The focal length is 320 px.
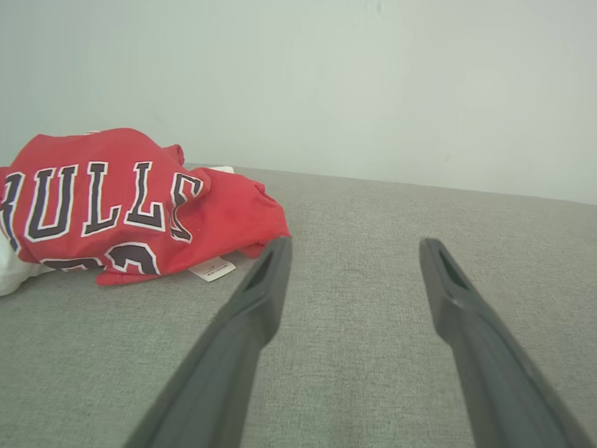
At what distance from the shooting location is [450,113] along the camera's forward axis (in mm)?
593

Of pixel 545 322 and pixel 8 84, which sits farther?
pixel 8 84

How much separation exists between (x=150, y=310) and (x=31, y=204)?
0.113 meters

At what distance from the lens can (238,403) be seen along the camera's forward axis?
69 millimetres

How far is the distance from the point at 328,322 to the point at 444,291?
0.556ft

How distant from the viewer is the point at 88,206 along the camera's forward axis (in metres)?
0.261

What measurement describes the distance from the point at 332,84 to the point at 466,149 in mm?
300

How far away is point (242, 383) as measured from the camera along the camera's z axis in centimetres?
7.1

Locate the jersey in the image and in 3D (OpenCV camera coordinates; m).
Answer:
[99, 210], at (-0.148, -0.010, 0.262)

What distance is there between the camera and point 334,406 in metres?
0.189

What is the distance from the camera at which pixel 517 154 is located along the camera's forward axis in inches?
24.00

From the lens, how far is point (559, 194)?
0.633 metres

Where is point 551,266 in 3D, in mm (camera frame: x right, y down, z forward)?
(258, 43, 289)

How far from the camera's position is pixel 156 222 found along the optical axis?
0.832ft

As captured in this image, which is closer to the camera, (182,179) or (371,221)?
(182,179)

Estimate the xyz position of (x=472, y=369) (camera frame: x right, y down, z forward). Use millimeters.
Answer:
(39, 32, 65)

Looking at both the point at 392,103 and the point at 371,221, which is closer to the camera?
the point at 371,221

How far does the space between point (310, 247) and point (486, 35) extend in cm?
52.3
